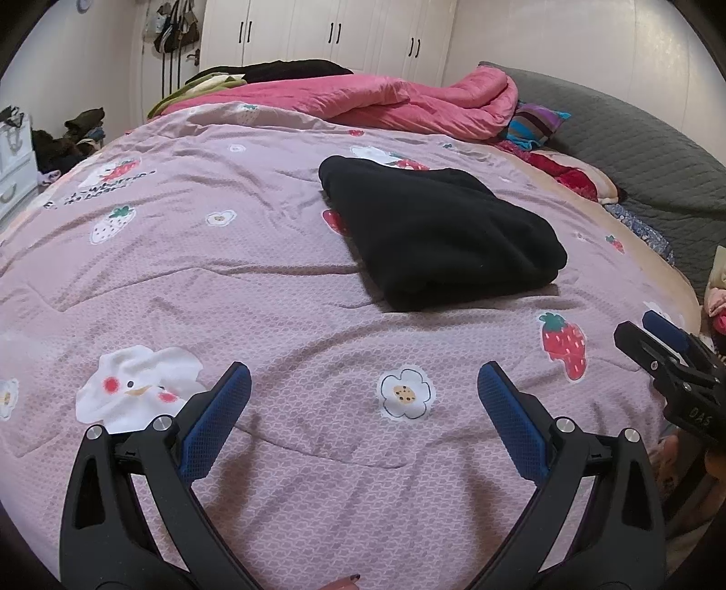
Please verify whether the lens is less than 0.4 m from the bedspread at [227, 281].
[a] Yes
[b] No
a
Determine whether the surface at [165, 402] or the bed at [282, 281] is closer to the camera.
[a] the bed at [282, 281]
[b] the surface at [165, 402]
b
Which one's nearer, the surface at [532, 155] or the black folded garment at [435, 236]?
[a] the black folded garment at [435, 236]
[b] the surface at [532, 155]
a
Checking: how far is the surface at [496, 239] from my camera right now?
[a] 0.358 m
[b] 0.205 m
b
